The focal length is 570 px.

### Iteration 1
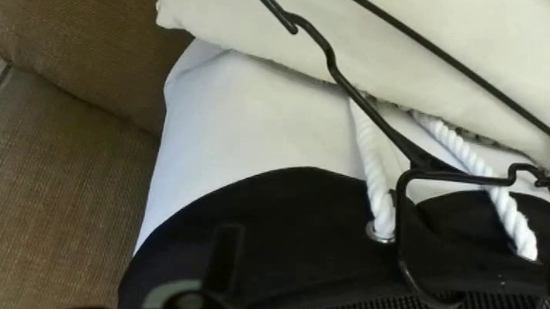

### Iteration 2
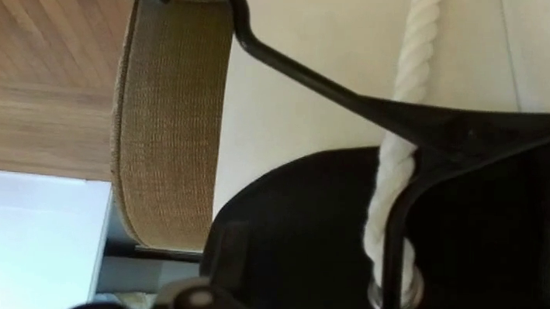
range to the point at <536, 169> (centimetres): 23.4
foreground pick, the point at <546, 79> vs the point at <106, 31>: point at <546, 79>
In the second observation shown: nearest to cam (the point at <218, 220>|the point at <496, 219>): point at <496, 219>
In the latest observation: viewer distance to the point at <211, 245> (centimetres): 31.0
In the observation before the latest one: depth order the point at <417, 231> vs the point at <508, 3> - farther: point at <508, 3>
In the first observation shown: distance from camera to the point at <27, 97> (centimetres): 73.5
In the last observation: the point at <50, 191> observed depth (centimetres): 284.2
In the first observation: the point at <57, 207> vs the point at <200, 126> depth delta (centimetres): 19.5
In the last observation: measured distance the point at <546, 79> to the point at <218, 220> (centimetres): 18.1
